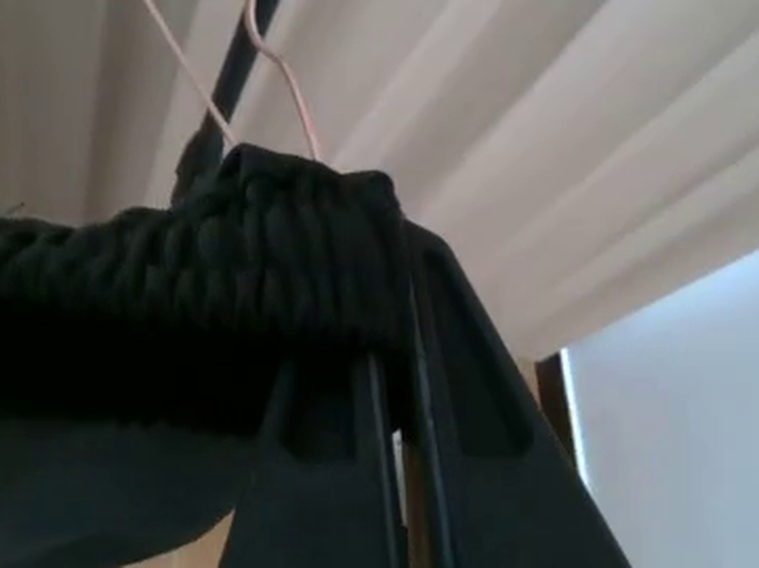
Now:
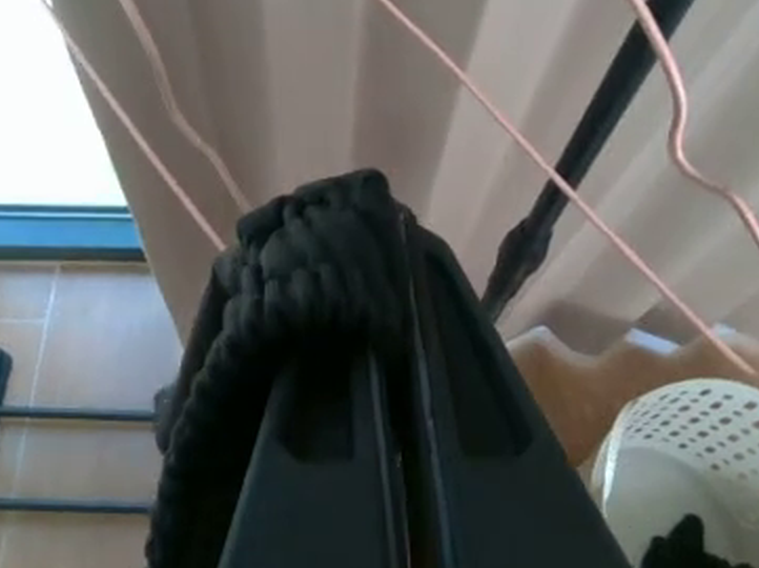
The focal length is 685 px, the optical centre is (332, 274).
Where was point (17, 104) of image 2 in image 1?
out of view
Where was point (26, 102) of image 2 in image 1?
out of view
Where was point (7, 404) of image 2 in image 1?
out of view
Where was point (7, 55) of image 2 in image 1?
out of view
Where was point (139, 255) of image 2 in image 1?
out of view
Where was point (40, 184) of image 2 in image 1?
out of view
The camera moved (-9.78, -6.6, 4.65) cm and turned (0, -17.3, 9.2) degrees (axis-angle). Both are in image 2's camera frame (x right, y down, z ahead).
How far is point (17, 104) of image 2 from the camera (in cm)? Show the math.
Match in image 1: out of view, so can't triangulate
Depth by eye ≈ 113.2 cm
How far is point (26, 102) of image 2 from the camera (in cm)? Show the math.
Match in image 1: out of view, so can't triangulate
Depth by eye ≈ 113.1 cm
